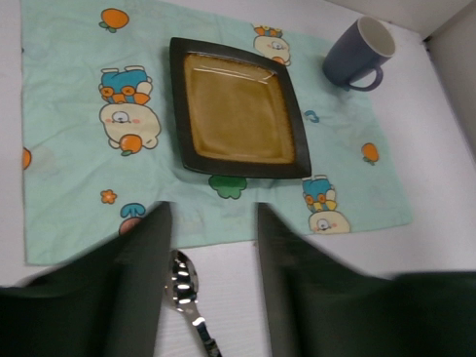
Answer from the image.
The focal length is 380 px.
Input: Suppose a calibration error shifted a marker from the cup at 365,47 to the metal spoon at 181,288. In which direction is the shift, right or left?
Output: left
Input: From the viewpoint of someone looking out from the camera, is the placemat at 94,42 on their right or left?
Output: left
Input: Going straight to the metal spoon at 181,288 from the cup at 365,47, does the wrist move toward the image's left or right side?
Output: left
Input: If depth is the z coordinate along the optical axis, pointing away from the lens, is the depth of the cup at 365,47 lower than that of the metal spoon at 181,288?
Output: no
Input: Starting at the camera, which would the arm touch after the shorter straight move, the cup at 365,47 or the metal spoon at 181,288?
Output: the metal spoon
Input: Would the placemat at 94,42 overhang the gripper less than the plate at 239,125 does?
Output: no
